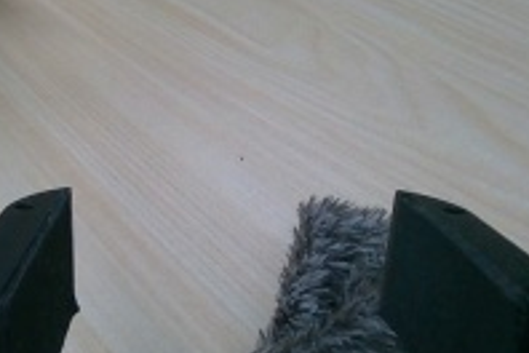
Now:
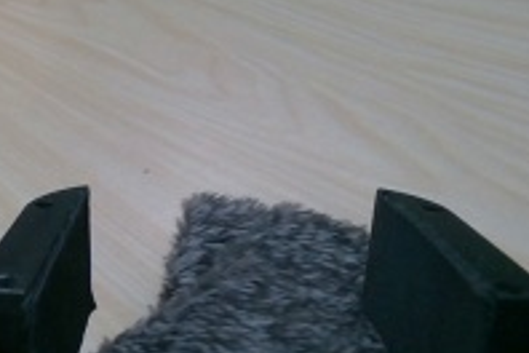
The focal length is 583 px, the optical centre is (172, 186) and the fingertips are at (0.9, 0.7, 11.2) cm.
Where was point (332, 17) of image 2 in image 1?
out of view
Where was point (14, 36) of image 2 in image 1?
out of view
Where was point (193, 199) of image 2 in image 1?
[311, 204]
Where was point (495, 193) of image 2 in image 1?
out of view
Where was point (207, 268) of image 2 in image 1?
[332, 294]
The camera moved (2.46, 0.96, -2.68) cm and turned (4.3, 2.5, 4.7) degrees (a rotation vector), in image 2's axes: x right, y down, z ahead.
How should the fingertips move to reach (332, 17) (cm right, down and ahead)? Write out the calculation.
Same point in image 1: out of view, so can't triangulate
Estimated depth ≈ 28.4 cm
Right of the camera = (x - centre x) × depth / focal length = (332 - 172) × 28.4 / 583 = 7.8 cm
Down from the camera = (y - centre y) × depth / focal length = (17 - 186) × 28.4 / 583 = -8.2 cm
From the fingertips = (right, down, depth) - fingertips = (7.8, -8.2, 28.4) - (0.9, 0.7, 11.2) = (6.9, -8.9, 17.2) cm
Between the fingers? no
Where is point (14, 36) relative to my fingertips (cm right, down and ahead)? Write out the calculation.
Same point in image 1: out of view, so can't triangulate
Estimated depth ≈ 31.5 cm
Right of the camera = (x - centre x) × depth / focal length = (14 - 172) × 31.5 / 583 = -8.5 cm
Down from the camera = (y - centre y) × depth / focal length = (36 - 186) × 31.5 / 583 = -8.1 cm
From the fingertips = (right, down, depth) - fingertips = (-8.5, -8.1, 31.5) - (0.9, 0.7, 11.2) = (-9.4, -8.8, 20.3) cm
Between the fingers? no
